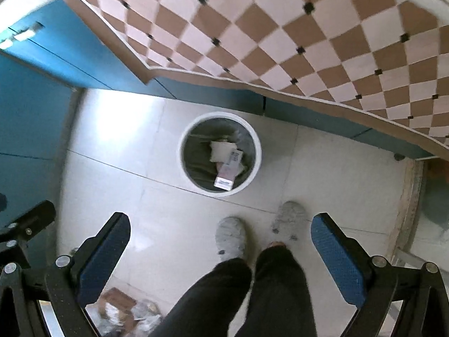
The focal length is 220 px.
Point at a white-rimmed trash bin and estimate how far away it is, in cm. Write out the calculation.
Position in the image: (214, 126)
Opposite edges: (191, 183), (248, 123)
Size in pixels = sqrt((248 - 191)^2 + (183 - 123)^2) = 83 px
Actual size: about 27.0 cm
Depth = focal length * actual size / size in pixels = 220 * 27.0 / 83 = 71.6 cm
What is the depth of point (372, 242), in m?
0.77
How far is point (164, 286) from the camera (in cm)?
91.9
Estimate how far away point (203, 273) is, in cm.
88.9
